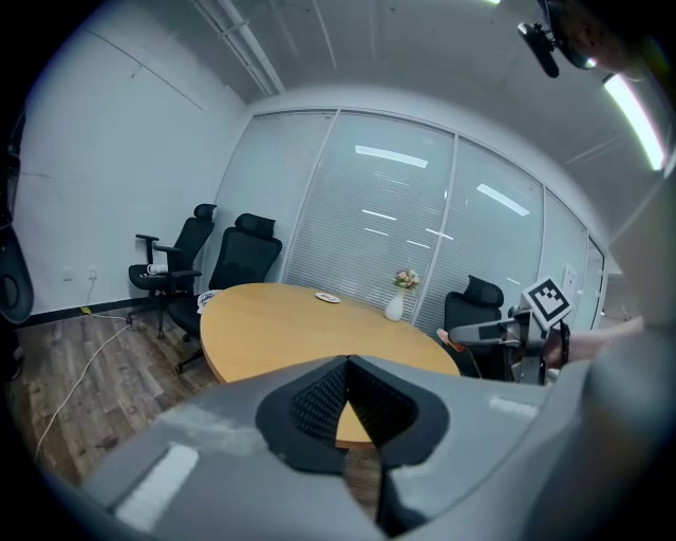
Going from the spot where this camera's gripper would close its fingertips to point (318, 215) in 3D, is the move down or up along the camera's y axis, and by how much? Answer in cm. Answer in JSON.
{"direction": "up", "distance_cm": 50.4}

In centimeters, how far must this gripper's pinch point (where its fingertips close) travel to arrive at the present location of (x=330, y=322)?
53.0

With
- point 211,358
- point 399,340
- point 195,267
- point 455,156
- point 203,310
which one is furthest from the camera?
point 195,267

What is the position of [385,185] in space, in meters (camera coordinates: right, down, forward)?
(0.339, -0.663, 1.110)

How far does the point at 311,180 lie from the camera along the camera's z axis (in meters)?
1.199

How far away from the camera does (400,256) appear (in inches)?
43.89

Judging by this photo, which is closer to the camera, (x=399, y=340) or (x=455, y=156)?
(x=399, y=340)

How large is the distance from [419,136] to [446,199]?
611mm

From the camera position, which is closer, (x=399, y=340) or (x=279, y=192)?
(x=399, y=340)

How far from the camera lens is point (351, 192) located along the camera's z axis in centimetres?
115.9

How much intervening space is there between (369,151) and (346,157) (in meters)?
0.190

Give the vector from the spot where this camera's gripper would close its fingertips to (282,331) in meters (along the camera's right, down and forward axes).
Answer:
(-0.182, 0.125, 0.336)

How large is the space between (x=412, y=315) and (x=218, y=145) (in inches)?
99.92

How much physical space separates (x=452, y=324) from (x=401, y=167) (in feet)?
3.932

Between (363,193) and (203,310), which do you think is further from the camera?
(363,193)

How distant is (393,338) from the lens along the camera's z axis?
62.7 centimetres

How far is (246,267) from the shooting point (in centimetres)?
113.3

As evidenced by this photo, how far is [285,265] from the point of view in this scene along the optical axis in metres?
1.261

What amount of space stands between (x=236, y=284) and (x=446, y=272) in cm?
158.7

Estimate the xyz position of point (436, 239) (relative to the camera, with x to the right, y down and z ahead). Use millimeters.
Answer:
(704, -240, 1055)

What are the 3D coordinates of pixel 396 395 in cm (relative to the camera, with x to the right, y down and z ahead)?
(2.8, 6.1, 6.5)

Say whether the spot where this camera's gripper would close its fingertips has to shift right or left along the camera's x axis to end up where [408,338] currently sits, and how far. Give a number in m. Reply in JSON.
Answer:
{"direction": "right", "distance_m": 0.300}

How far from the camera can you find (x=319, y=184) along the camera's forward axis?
1198 millimetres

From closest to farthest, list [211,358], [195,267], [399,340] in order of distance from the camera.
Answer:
1. [211,358]
2. [399,340]
3. [195,267]

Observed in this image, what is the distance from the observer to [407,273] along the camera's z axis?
0.841 meters

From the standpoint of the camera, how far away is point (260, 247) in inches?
46.29

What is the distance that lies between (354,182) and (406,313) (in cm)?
108.0
